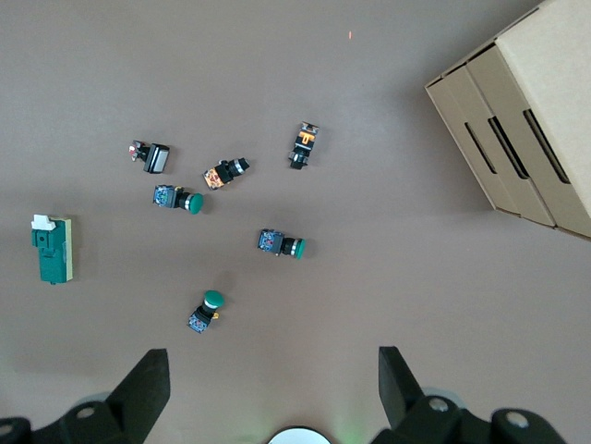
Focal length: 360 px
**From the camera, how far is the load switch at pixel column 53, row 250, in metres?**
0.641

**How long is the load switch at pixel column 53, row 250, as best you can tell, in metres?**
0.124

